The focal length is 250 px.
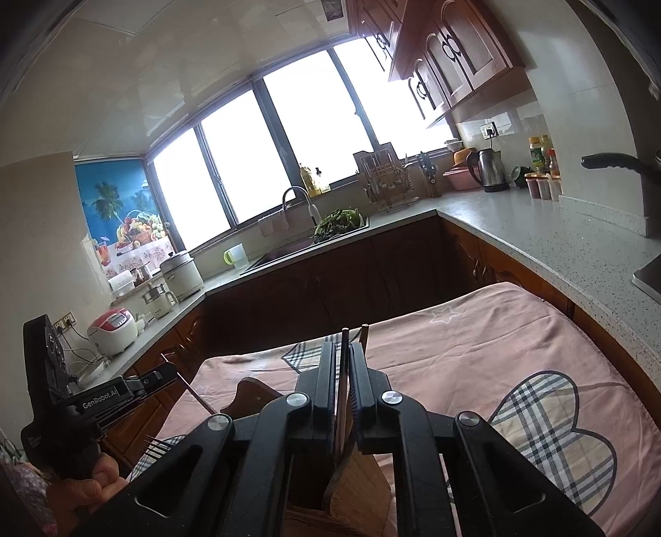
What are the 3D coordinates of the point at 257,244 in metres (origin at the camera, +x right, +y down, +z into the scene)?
(-0.610, -0.300, 1.898)

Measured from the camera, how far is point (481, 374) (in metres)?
0.29

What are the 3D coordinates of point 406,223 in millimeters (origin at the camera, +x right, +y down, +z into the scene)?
(341, -290, 1171)

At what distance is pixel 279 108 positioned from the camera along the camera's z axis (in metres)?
1.68

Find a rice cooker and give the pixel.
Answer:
(114, 333)

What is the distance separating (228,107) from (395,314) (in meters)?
2.17

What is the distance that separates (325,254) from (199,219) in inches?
61.19

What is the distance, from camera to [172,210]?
6.870 feet

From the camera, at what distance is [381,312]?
1.37 meters

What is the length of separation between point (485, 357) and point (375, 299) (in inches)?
40.65

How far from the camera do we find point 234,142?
1.82 m

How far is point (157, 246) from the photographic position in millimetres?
1899

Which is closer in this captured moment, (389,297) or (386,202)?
(389,297)

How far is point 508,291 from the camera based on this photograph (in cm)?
41.2

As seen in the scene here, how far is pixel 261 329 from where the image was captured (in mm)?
1504

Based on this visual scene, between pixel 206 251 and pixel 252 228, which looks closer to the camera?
pixel 252 228

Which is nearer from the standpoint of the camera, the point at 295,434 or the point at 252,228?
the point at 295,434

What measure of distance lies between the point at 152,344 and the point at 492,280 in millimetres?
1461
